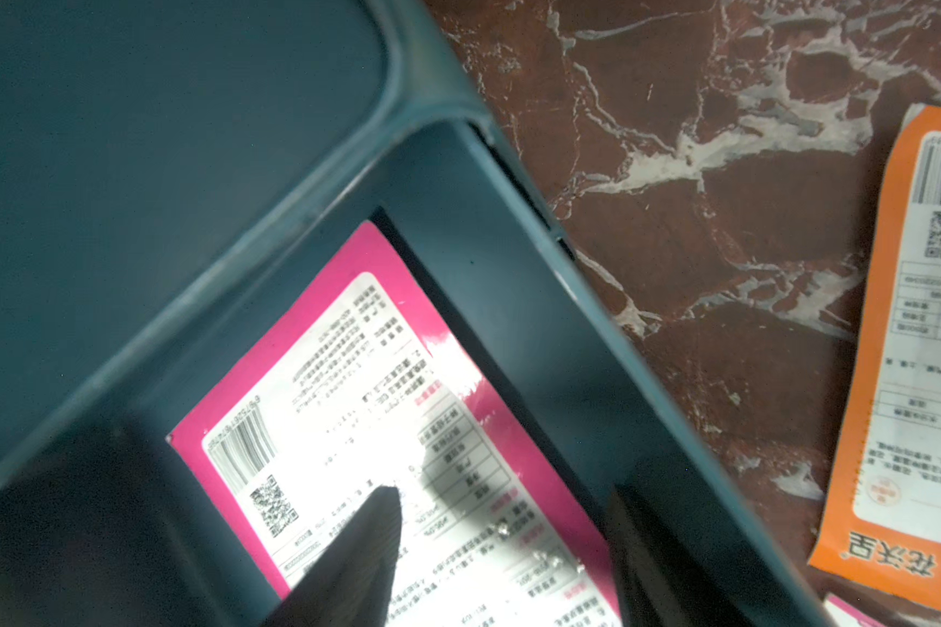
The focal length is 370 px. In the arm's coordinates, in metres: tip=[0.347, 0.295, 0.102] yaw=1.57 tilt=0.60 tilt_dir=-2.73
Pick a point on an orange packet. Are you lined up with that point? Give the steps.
Orange packet: at (930, 496)
Going straight down, the gripper lands at: (551, 421)
Error right in the image ≈ 0.140 m
Error up in the image ≈ -0.014 m
Image right, in the arm's axes = (cos(yaw), sin(yaw)) = (cos(1.57), sin(1.57)) = (0.001, 1.000)
Image up, in the arm's axes = (-sin(yaw), cos(yaw)) = (-1.000, 0.001)
Move = error right · image right + error up · image up = 0.140 · (0.001, 1.000) + (-0.014) · (-1.000, 0.001) = (0.014, 0.140) m
Goal = tip + move = (0.347, 0.295) + (0.014, 0.140) = (0.361, 0.435) m
Distance to move = √(0.014² + 0.140²) = 0.141 m
Lined up (within 0.02 m)? 0.141 ≥ 0.02, so no
